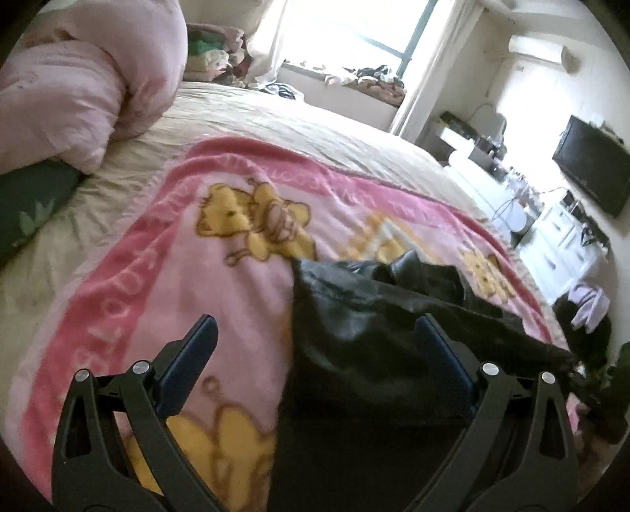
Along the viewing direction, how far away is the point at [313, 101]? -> Depth: 231 cm.
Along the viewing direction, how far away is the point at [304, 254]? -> Depth: 36 cm.
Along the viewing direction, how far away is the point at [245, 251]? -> Depth: 32 cm.
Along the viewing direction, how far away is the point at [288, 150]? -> Depth: 58 cm.
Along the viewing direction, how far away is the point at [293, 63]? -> Depth: 211 cm.
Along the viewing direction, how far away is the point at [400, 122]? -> Depth: 233 cm.
